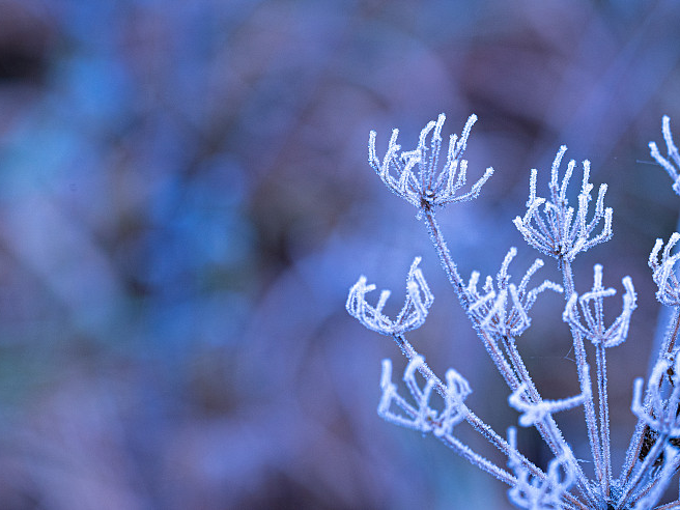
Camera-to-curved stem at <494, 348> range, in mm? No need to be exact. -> That's 92 millimetres.
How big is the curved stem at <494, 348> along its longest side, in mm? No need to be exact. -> Maybe 39 millimetres.
